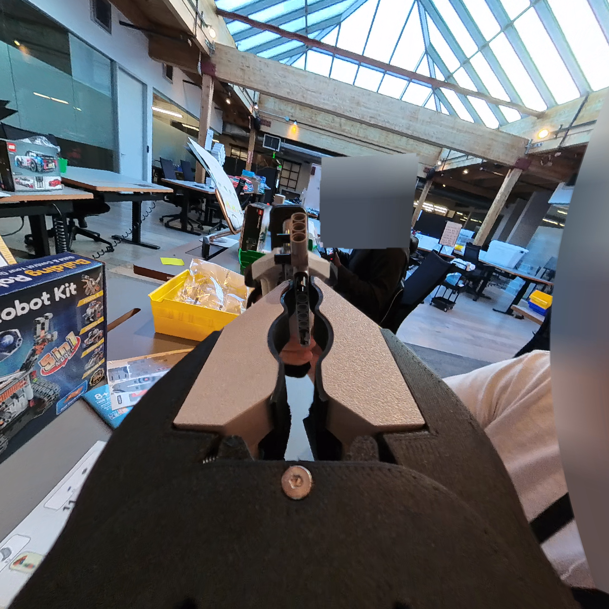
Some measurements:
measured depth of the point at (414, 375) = 7.7 centimetres
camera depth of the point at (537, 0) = 382.9 centimetres
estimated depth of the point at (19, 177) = 148.2 centimetres
